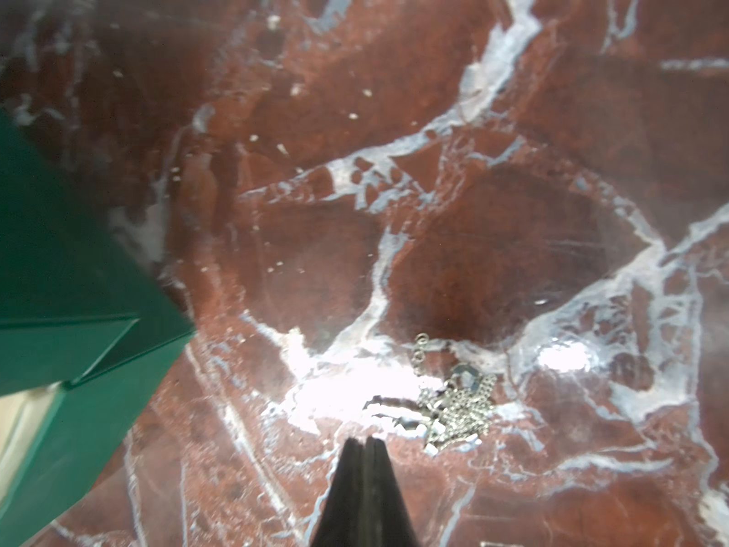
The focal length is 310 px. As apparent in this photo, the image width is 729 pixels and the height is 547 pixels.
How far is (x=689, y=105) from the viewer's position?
9.1cm

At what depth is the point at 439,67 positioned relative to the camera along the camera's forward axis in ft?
0.352

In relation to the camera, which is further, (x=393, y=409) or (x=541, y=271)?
(x=393, y=409)

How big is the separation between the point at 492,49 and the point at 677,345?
0.110 meters

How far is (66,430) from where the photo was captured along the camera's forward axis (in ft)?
0.404

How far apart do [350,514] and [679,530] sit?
0.435 feet

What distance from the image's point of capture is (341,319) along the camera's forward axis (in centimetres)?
13.5

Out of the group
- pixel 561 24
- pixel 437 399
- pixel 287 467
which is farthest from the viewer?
pixel 287 467

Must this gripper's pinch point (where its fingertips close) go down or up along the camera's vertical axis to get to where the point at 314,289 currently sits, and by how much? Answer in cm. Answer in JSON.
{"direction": "up", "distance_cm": 4.5}

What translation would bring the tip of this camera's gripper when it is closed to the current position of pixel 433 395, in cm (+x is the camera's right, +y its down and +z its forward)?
(2.9, -0.3, 3.4)

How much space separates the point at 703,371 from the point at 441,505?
108 mm

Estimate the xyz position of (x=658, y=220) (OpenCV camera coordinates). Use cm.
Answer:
(9.3, -1.6, 9.8)

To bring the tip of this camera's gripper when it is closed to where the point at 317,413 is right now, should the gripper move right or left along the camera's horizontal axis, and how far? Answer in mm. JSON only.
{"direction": "left", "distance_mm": 23}

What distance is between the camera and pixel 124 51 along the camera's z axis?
5.56 inches

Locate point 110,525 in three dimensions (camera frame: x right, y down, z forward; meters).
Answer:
(-0.176, 0.163, 0.211)

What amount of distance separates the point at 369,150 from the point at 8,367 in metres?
0.121

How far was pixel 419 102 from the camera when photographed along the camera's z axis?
111 millimetres

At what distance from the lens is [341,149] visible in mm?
122

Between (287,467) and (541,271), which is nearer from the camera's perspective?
(541,271)

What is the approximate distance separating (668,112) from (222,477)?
242 mm

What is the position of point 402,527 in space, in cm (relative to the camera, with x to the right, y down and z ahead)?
(0.8, 4.7, 6.1)

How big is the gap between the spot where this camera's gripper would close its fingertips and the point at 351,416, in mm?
48

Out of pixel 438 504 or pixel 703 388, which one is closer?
pixel 703 388

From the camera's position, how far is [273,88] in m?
0.125

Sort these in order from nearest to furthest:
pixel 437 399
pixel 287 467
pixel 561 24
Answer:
pixel 561 24, pixel 437 399, pixel 287 467

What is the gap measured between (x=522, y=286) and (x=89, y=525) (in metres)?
0.323

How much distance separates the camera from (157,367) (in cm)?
15.2
